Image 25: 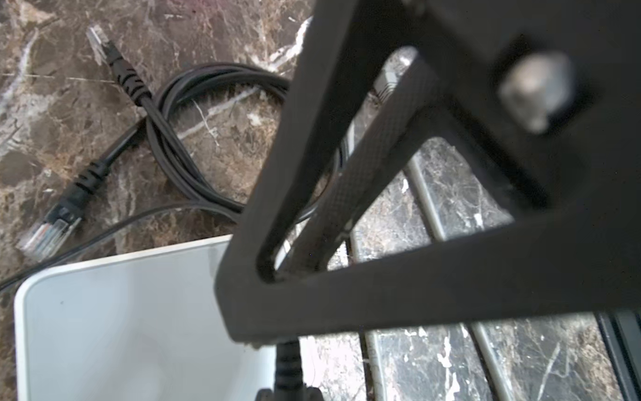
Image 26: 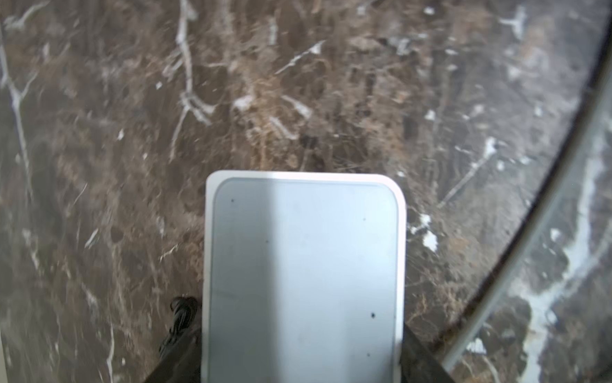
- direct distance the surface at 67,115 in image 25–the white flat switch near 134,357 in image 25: 12 cm
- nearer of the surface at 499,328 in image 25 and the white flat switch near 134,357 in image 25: the white flat switch near 134,357 in image 25
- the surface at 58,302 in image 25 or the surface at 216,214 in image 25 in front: the surface at 58,302 in image 25
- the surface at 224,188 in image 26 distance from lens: 8 cm
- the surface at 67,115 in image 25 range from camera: 15 cm
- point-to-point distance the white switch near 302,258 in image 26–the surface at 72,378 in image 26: 36 cm
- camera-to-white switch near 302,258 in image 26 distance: 8 cm
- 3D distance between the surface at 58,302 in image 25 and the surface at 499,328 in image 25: 23 cm
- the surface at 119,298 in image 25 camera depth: 11 cm
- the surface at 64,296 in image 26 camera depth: 24 cm
